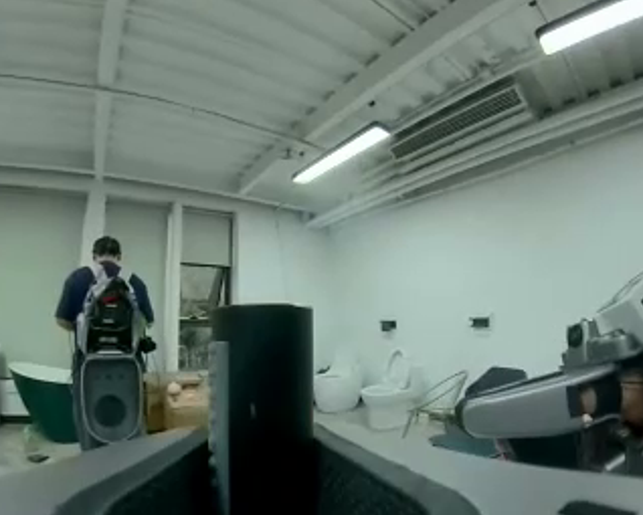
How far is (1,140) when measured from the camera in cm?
189.0

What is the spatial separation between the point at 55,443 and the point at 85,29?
3145 millimetres

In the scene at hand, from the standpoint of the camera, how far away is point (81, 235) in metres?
2.641

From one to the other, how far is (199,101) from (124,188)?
5.030ft

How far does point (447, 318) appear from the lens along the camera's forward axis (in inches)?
126.26

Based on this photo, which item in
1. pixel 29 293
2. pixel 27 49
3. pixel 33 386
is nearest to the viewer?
pixel 27 49

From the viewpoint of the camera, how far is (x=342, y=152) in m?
2.678

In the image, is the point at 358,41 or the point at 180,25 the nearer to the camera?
the point at 180,25

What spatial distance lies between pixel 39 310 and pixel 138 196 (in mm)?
1684

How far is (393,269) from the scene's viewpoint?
3.817m

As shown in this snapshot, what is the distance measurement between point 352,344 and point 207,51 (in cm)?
373.2

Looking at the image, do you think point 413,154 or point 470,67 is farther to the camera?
point 413,154

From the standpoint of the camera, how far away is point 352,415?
3286mm

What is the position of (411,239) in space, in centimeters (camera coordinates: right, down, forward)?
(107.4, -22.0, 366.9)

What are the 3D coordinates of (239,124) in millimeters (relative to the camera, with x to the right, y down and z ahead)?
(-618, -1079, 2272)

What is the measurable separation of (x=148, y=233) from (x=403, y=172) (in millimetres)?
2982

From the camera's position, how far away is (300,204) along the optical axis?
4.251 m

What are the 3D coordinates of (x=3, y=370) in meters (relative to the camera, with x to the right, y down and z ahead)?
(-3.062, 1.097, 1.839)

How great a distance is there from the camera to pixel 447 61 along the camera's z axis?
78.21 inches

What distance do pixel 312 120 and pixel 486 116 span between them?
144.0cm

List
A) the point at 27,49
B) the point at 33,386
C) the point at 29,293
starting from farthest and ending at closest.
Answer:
1. the point at 29,293
2. the point at 33,386
3. the point at 27,49

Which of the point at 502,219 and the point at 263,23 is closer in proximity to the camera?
the point at 263,23

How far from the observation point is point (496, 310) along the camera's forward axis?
2838mm
